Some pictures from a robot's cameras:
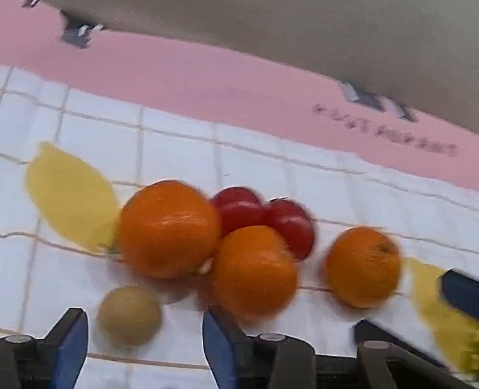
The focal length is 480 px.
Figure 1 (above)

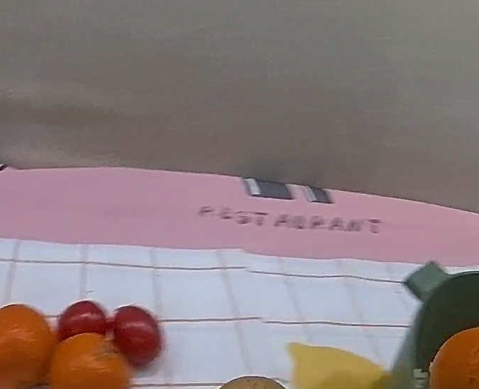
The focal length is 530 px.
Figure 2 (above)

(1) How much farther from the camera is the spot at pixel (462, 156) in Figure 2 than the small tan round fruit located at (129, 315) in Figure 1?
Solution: 379 mm.
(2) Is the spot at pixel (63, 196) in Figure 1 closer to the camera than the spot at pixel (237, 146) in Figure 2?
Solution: Yes.
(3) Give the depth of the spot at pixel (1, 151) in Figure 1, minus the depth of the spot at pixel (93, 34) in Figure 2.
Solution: -214 mm.
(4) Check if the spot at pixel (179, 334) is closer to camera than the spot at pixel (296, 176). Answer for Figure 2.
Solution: Yes.
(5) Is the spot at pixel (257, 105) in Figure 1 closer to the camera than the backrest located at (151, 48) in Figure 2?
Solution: Yes.
